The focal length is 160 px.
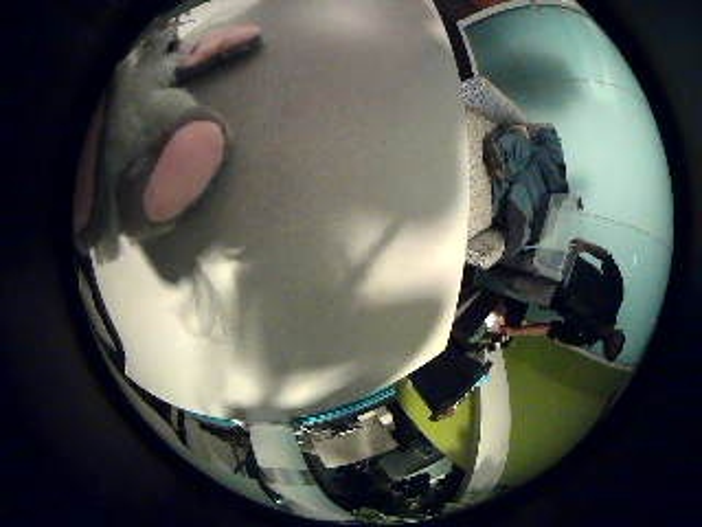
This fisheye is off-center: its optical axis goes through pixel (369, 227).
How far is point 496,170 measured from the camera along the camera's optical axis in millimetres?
675

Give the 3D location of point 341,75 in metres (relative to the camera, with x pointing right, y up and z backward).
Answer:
(-0.021, 0.105, -0.090)

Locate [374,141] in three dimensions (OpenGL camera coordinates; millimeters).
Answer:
(2, 59, -111)

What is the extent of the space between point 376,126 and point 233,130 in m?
0.095

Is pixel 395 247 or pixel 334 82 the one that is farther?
pixel 395 247

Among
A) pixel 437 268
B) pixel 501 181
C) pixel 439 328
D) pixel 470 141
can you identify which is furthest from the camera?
pixel 501 181

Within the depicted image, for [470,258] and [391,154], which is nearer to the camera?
[391,154]

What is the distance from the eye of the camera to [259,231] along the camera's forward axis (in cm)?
8.9

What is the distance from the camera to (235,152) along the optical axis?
0.074 m

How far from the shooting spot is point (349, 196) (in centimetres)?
11.1

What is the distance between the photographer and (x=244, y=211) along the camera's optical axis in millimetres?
83

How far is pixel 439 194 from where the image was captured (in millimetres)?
150

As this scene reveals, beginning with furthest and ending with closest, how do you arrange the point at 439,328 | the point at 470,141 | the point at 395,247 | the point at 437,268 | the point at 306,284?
the point at 470,141 > the point at 439,328 > the point at 437,268 > the point at 395,247 > the point at 306,284

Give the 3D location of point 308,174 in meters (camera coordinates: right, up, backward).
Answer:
(-0.039, 0.031, -0.096)

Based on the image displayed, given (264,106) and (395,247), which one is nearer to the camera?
(264,106)

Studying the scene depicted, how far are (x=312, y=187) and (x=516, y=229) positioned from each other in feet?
3.176

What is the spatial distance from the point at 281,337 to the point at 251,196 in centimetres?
10.9

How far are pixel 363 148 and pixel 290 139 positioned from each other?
0.048 meters

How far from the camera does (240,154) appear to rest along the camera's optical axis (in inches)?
2.96

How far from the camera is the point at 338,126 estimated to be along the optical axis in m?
0.098

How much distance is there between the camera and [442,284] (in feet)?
0.592

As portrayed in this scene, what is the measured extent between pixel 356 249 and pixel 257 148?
94mm

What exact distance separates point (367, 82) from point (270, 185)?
3.97 inches
